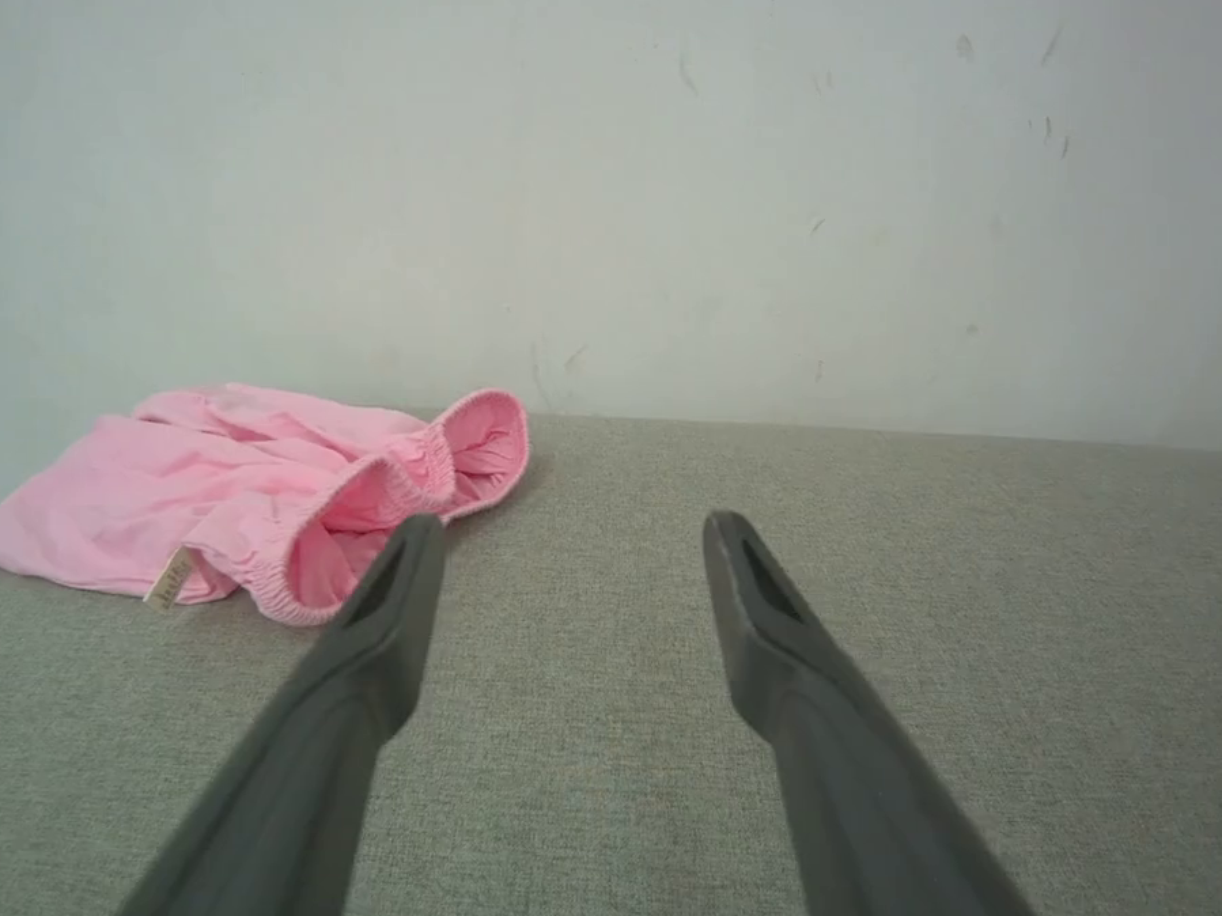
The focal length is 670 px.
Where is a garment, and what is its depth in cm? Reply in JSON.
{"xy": [254, 504], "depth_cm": 30.6}
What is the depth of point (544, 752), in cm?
25.3
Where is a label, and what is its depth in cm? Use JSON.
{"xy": [182, 566], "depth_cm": 29.9}
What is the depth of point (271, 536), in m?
0.283
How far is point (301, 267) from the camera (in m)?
0.616
